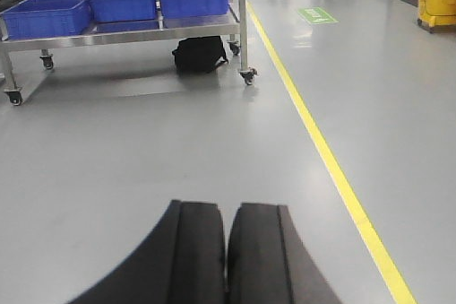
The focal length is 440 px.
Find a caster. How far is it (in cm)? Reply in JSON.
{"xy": [248, 74], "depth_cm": 272.9}
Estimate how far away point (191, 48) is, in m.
2.991
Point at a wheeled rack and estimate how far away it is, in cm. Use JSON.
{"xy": [232, 23], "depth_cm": 262.6}
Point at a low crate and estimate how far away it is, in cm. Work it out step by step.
Pixel: (134, 4)
Edges: (91, 8), (155, 3)
Size in pixels = √((155 - 91)² + (8 - 3)²) = 64 px
Physical size ≈ 42.0 cm
Depth = focal length · physical size / size in pixels = 440 · 42.0 / 64 = 288.8 cm
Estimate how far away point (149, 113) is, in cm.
245.0
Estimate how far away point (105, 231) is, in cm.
154.9
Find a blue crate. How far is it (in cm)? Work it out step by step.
Pixel: (57, 14)
Edges: (4, 19), (90, 13)
Size in pixels = √((90 - 4)² + (19 - 13)²) = 86 px
Physical size ≈ 52.5 cm
Depth = focal length · physical size / size in pixels = 440 · 52.5 / 86 = 268.6 cm
